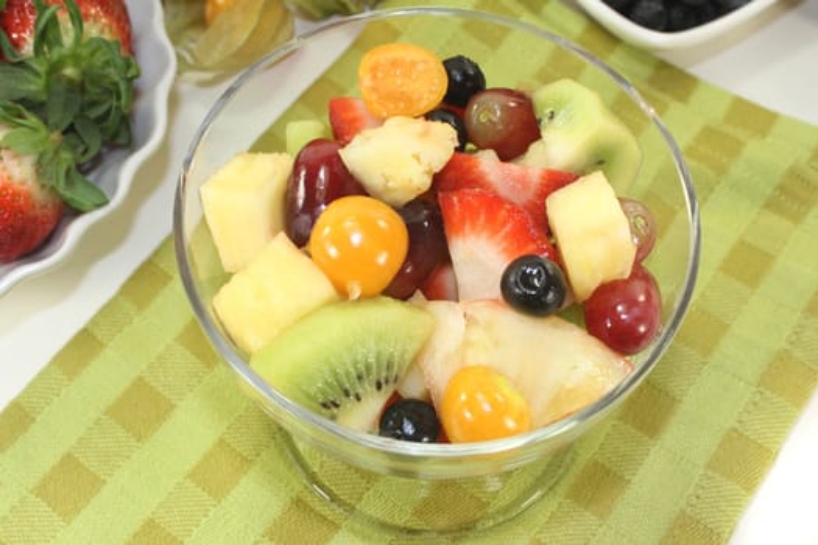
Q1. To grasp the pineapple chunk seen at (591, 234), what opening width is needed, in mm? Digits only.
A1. 16

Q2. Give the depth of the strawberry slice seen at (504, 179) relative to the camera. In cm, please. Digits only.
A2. 34.5

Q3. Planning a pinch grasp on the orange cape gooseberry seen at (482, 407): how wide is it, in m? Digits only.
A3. 0.018

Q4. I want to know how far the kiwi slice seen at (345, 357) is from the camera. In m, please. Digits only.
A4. 0.318

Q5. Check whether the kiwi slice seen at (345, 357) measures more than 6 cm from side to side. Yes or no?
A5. No

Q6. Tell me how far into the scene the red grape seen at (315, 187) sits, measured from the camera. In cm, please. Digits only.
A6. 33.8

